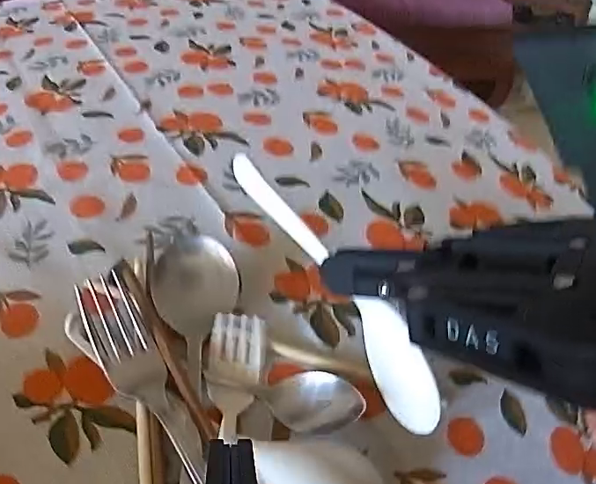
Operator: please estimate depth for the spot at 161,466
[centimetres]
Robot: Its depth is about 20.8 centimetres.
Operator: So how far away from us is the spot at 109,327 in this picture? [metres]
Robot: I'd say 0.235 metres.
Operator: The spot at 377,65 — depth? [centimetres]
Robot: 50.0 centimetres from the camera.
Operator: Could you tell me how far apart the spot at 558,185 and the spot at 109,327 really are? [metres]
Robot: Around 0.366 metres, point to point.
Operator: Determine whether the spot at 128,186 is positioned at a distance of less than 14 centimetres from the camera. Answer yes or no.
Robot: No.
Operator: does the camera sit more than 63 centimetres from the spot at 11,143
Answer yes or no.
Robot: No.
